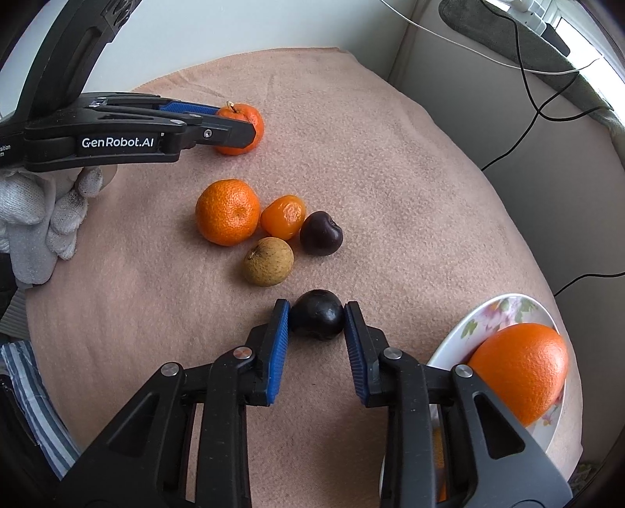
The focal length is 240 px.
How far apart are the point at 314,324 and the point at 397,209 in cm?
10.2

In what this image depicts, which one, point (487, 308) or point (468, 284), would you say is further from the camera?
point (468, 284)

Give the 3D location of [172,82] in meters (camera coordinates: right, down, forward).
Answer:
(-0.162, -0.189, 0.192)

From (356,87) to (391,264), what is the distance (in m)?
0.207

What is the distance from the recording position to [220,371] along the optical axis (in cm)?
6.6

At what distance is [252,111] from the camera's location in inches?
5.89

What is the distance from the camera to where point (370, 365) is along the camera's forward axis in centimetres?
7.2

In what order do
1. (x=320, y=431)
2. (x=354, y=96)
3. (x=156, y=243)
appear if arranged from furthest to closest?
(x=354, y=96), (x=156, y=243), (x=320, y=431)

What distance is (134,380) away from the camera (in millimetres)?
90

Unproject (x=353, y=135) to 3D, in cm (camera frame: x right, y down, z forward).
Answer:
(3.3, -9.4, 18.6)

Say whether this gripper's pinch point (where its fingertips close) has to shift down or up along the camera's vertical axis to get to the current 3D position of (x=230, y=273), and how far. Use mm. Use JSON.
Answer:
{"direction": "up", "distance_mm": 22}

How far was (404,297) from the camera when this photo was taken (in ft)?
0.441

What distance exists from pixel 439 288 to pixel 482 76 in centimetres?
32.9

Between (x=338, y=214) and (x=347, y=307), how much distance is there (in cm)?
6.5

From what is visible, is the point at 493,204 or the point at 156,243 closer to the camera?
the point at 156,243

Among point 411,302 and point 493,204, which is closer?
point 411,302

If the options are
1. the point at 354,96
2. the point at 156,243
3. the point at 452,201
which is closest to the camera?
the point at 156,243

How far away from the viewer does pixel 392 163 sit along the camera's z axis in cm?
17.9

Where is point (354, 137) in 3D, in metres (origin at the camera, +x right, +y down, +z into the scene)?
(0.034, -0.092, 0.184)

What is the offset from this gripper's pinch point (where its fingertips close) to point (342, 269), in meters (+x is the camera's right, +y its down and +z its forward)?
(0.016, -0.024, 0.008)

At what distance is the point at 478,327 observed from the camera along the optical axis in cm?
10.6

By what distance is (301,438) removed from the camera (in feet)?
0.309

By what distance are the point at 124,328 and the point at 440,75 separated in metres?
0.490

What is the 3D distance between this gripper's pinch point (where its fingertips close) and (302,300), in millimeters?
21

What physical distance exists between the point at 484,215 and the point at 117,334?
28.6 cm

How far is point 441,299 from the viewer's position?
0.136 m

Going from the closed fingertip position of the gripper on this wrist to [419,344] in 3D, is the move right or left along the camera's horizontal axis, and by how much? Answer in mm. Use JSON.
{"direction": "right", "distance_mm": 61}
